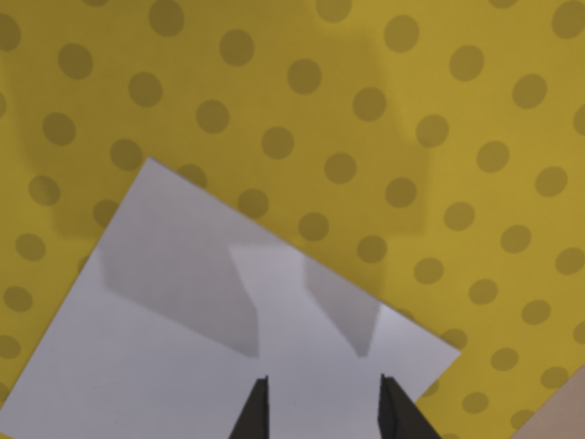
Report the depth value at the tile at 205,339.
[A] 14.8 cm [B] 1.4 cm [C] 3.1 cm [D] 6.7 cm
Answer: [A]
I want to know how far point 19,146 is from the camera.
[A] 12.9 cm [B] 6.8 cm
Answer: [A]
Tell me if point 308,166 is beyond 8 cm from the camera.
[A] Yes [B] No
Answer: [A]
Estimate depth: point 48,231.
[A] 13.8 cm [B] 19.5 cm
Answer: [A]
